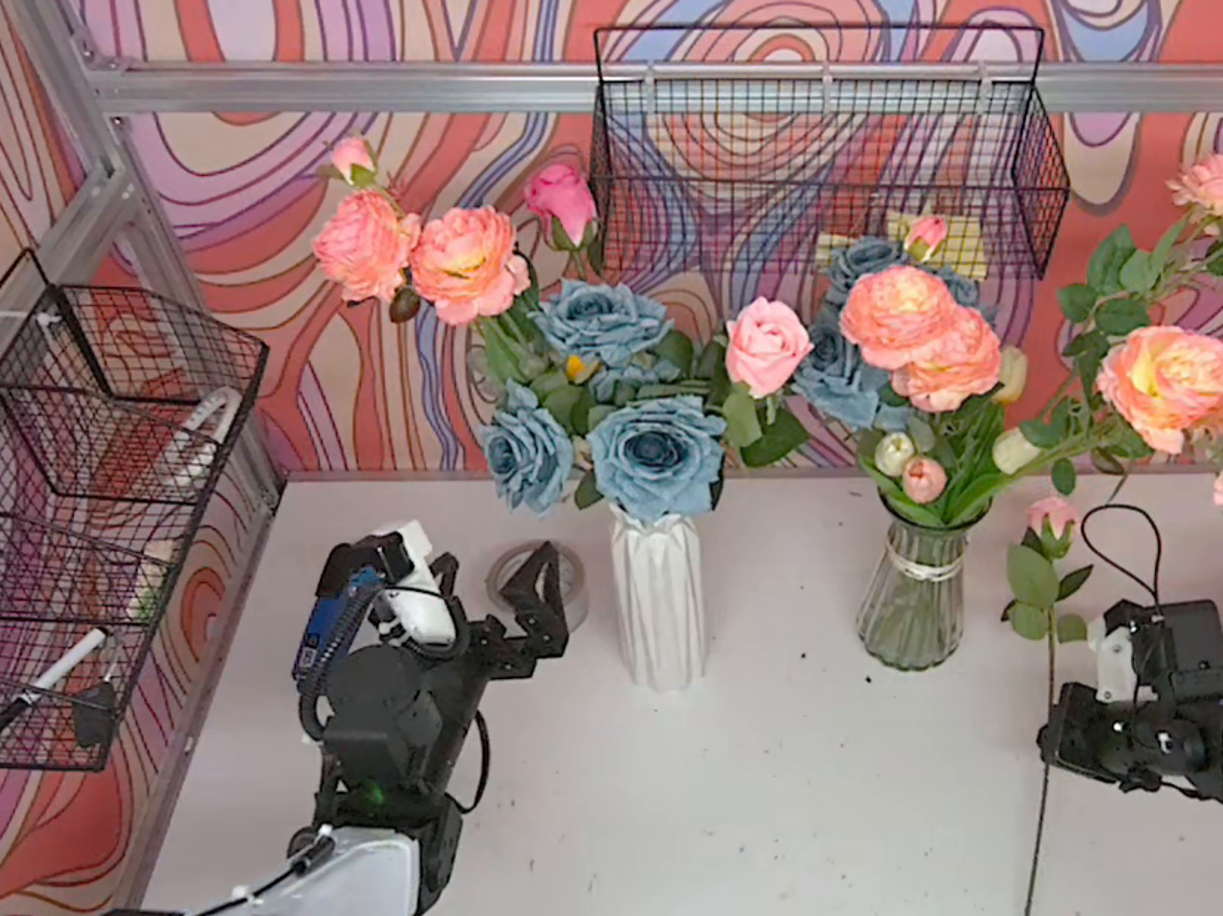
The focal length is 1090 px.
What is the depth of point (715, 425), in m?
0.745
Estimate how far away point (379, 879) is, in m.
0.620
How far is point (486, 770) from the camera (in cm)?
79.7
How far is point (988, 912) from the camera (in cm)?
90.9
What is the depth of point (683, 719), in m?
1.039
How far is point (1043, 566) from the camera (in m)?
1.031
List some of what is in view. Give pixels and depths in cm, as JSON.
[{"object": "clear glass vase", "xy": [912, 613], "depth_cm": 102.0}]
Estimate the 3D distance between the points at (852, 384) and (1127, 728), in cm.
33.1
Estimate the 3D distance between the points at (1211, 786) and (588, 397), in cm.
49.0
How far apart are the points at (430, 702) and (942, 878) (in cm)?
47.4
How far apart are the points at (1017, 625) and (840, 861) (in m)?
0.276
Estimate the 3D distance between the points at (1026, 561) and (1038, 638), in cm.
7.5
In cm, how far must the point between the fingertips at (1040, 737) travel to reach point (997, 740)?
5.9
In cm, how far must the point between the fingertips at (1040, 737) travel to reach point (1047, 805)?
6.4
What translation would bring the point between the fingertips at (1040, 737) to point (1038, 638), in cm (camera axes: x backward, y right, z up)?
-4.2, 1.0, 8.6
